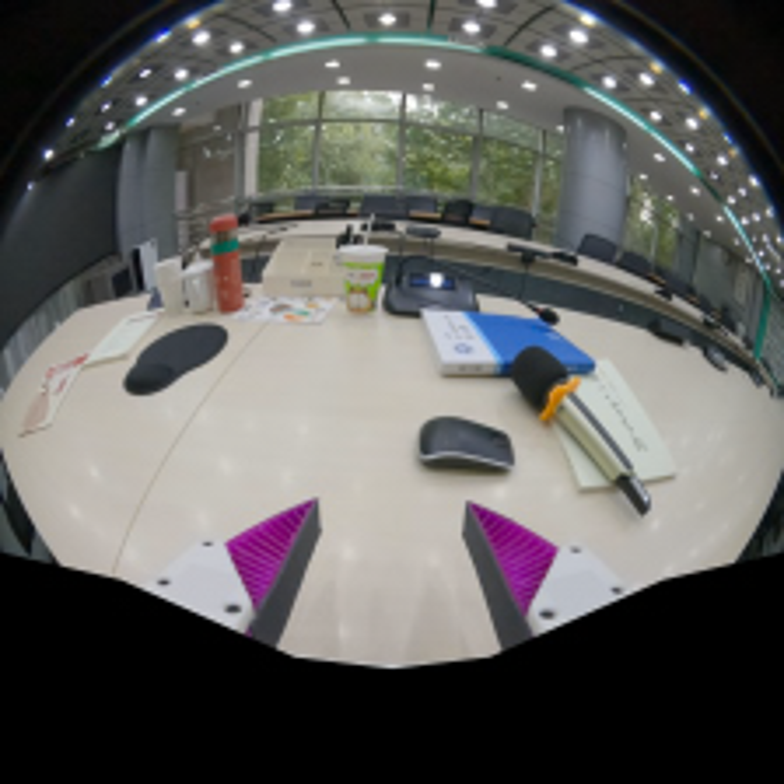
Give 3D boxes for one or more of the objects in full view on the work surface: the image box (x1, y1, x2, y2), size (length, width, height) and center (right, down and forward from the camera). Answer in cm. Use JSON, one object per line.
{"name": "black computer mouse", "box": [420, 416, 514, 469], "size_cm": [10.1, 5.1, 2.8], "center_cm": [7.9, 6.0, 31.5]}

